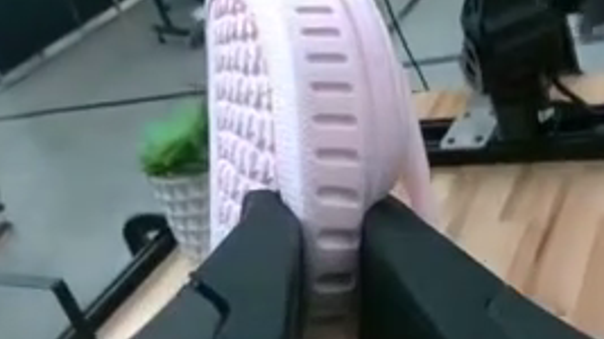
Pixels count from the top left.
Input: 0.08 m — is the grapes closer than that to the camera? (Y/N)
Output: The camera can't see the grapes from here.
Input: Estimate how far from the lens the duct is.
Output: I don't see the duct anywhere in the frame.
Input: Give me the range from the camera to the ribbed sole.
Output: 0.103 m
